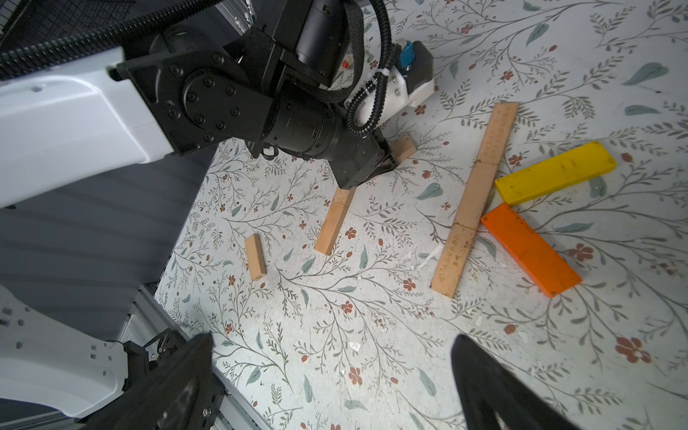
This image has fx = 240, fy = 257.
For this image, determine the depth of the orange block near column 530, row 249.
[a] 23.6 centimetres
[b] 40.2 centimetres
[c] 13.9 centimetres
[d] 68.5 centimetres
a

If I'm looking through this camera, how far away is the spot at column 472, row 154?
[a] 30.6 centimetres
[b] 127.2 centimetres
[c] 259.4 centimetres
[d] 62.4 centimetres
a

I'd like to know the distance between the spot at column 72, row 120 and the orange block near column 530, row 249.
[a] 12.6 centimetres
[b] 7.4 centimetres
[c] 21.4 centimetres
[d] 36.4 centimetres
d

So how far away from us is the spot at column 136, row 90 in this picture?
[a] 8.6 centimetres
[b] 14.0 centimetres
b

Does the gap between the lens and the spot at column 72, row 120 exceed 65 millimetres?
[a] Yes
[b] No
a

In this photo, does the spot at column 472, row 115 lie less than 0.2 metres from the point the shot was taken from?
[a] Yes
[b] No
b

